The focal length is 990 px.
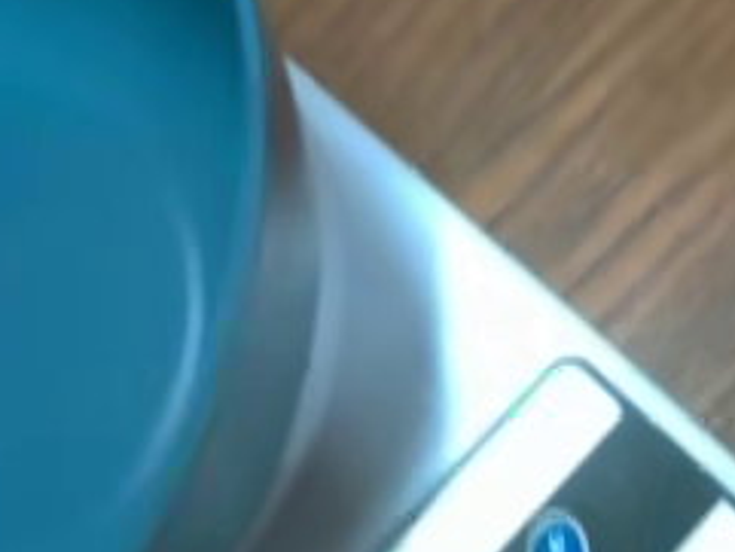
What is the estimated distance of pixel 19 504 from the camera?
18.0 cm

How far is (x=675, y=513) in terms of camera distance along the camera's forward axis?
165mm

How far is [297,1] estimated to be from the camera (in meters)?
0.241

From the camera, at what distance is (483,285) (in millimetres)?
185

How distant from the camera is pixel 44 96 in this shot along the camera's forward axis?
198 mm

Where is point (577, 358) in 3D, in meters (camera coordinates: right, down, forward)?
(0.038, 0.015, 0.176)

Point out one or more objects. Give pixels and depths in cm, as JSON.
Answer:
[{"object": "white scale", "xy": [638, 471], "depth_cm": 16.8}]

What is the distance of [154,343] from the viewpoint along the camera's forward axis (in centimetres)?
18.0

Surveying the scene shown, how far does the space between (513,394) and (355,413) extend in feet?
0.093

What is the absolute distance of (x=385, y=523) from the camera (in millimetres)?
176

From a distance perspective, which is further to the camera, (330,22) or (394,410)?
(330,22)

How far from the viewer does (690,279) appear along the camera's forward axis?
19.4cm

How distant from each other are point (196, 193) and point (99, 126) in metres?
0.026

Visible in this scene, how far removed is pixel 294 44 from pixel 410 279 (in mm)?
76

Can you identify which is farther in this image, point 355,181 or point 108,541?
point 355,181

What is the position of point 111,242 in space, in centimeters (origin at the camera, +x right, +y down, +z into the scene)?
(-4.3, -0.5, 18.8)

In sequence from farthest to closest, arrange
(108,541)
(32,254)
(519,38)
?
(519,38) → (32,254) → (108,541)

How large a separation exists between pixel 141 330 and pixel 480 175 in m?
0.076
